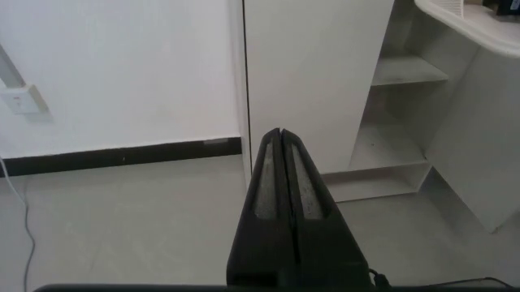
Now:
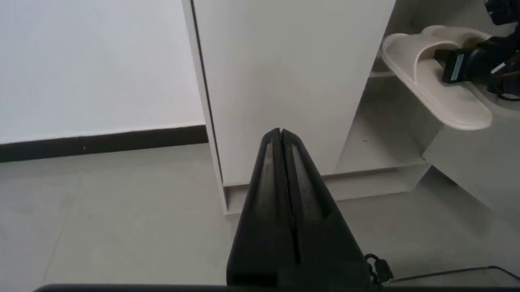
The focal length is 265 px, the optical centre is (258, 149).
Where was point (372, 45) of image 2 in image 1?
[375, 57]
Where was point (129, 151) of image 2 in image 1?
[163, 162]
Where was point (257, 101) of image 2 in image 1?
[289, 102]
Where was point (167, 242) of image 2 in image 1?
[202, 236]
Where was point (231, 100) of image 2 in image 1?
[270, 100]
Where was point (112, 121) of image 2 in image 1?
[152, 134]
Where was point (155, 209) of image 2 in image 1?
[189, 209]
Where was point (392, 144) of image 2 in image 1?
[396, 147]
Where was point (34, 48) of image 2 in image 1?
[100, 71]
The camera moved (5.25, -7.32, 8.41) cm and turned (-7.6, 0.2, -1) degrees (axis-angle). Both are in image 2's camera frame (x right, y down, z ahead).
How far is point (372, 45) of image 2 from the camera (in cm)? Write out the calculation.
Same point in image 1: (375, 57)
Lens distortion: small
Corrected for the turn = (375, 57) rotated by (7.6, -0.2, 1) degrees = (383, 18)
Disparity in y = 18 - 45 = -27 px
Pixels from centre = 18 - 149 = -131 px
Depth = (focal length × move down - pixels from centre × move ahead) / disparity = (265 × (-7.32) - (-131) × 8.41) / (-27) = (-1939.8 - (-1101.71)) / (-27) = -838.09 / (-27) = 31.0 cm
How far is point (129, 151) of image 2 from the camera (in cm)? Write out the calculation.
Same point in image 1: (163, 162)
Lens distortion: small
Corrected for the turn = (163, 162) rotated by (7.6, -0.2, 1) degrees = (162, 125)
Disparity in x = 162 - 129 = 33 px
Pixels from centre = 162 - 258 = -96 px
Depth = (focal length × move right - pixels from centre × move ahead) / disparity = (265 × 5.25 - (-96) × 8.41) / 33 = (1391.25 - (-807.36)) / 33 = 2198.61 / 33 = 66.6 cm
